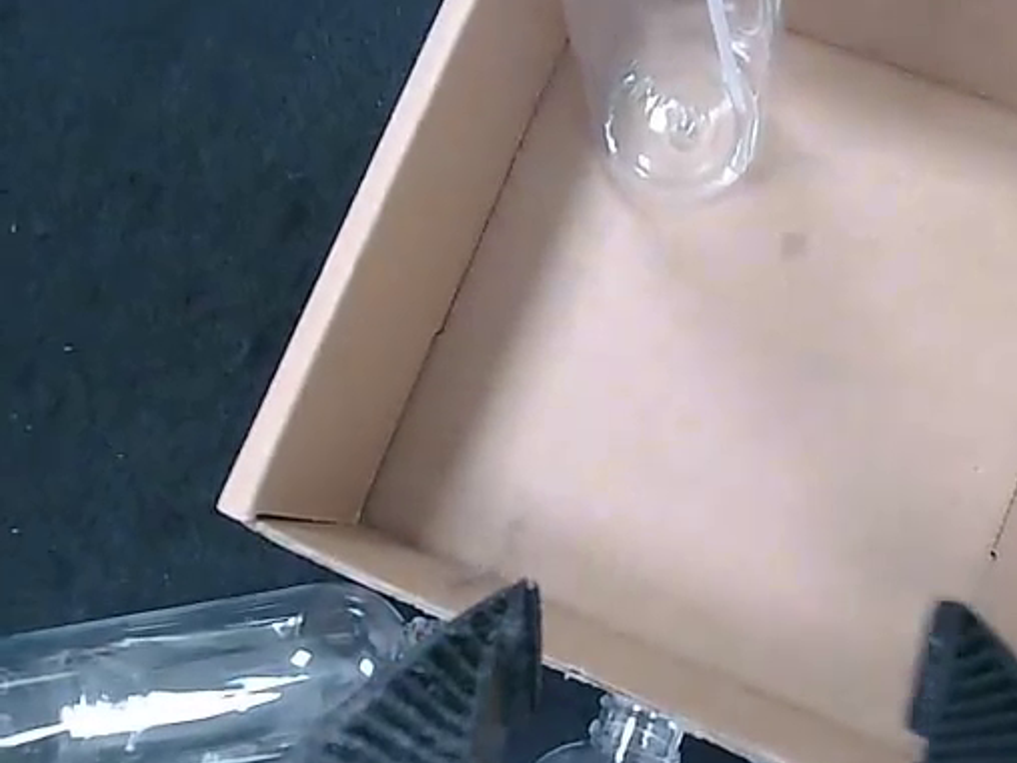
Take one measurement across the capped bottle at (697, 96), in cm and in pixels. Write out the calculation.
True span: about 4.2 cm
Opposite edges: (587, 96), (765, 96)
Apparent span = 765 - 587 = 178 px
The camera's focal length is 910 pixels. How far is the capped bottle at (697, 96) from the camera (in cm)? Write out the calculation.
Distance from the camera = focal length * true span / apparent span = 910 * 4.2 / 178 = 21.5 cm
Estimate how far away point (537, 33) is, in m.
0.205
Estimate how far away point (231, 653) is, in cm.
18.9
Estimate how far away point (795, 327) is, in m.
0.213
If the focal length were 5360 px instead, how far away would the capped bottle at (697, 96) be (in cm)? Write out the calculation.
Distance from the camera = focal length * true span / apparent span = 5360 * 4.2 / 178 = 126.5 cm
